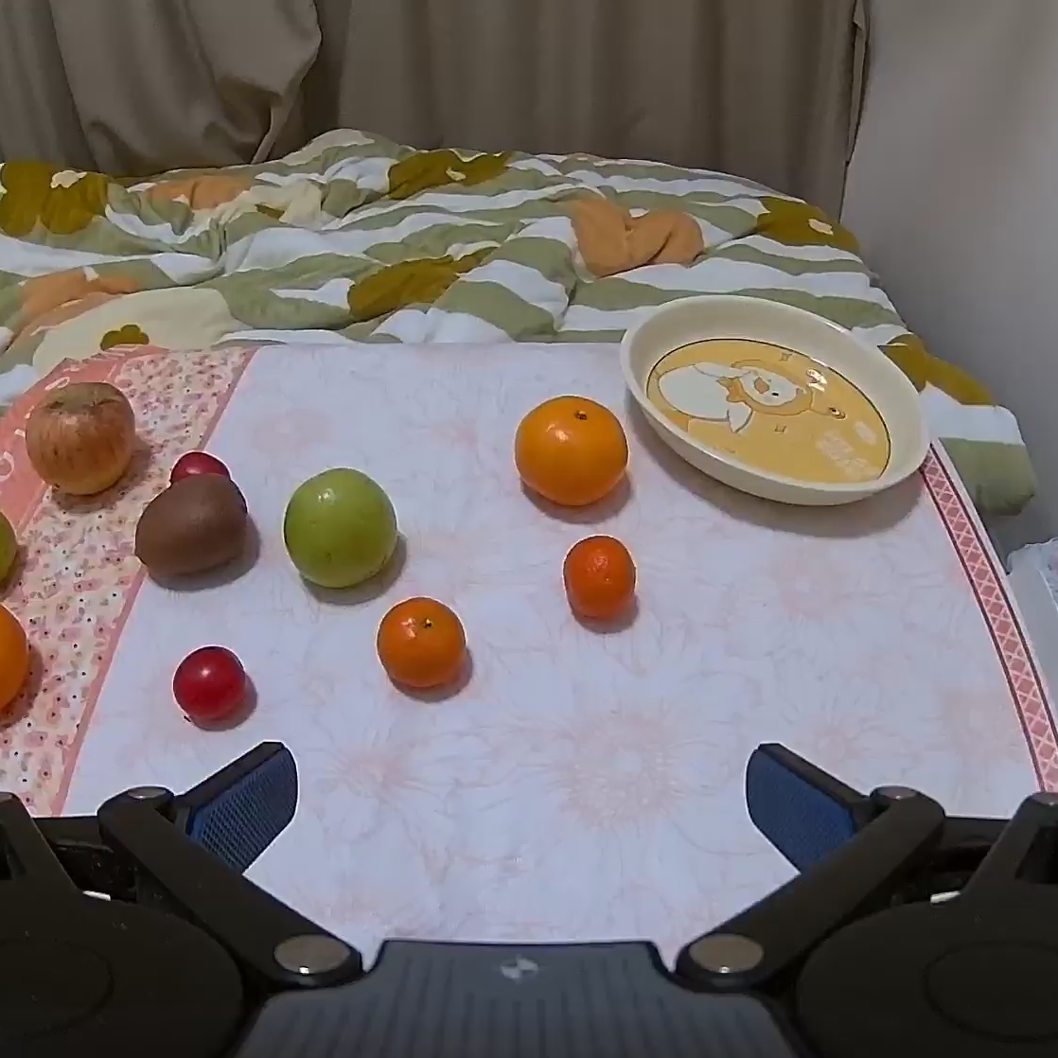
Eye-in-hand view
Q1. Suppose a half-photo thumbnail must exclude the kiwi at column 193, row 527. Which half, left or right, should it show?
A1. right

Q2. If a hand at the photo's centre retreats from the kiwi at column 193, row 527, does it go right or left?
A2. right

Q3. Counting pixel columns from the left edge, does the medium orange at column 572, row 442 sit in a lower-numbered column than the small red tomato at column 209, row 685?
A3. no

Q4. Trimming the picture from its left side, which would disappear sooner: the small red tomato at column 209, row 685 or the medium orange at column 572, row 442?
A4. the small red tomato

